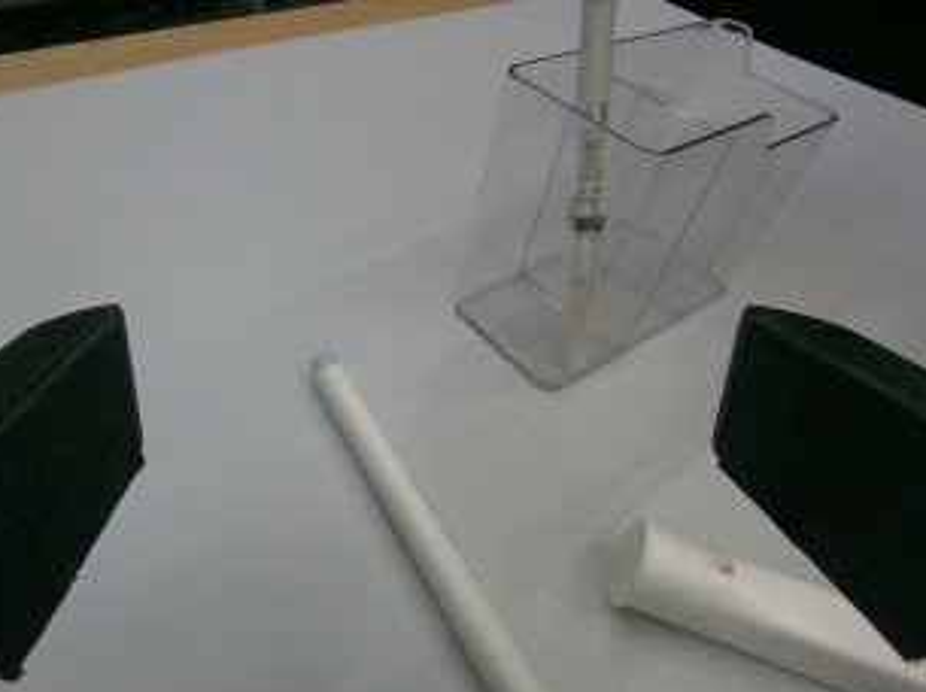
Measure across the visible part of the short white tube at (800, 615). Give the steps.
Physical size ≈ 2.4 cm
Endpoints: (782, 665), (812, 586)
Size in the image = √((812 - 782)² + (665 - 586)²) = 85 px
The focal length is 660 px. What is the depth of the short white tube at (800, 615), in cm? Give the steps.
Distance = focal length × physical size / size in the image = 660 × 2.4 / 85 = 18.6 cm
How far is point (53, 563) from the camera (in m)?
0.070
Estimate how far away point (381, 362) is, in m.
0.256
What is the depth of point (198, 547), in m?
0.197
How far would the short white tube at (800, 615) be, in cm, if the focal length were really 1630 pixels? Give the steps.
Distance = focal length × physical size / size in the image = 1630 × 2.4 / 85 = 46.0 cm
